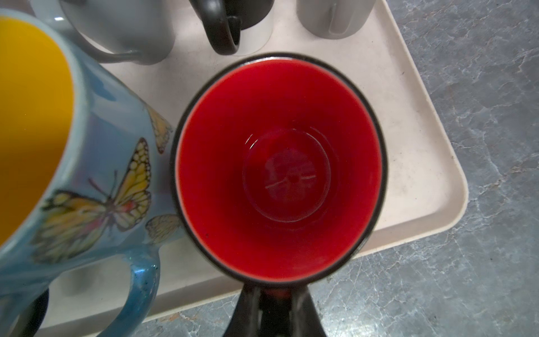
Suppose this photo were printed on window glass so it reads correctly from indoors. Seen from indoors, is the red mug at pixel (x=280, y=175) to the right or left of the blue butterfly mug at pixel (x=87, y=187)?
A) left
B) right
B)
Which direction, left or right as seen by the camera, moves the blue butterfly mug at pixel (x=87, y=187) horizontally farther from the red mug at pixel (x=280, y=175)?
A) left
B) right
A)
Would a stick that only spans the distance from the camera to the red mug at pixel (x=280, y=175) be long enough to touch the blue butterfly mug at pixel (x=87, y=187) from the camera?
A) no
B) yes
B)
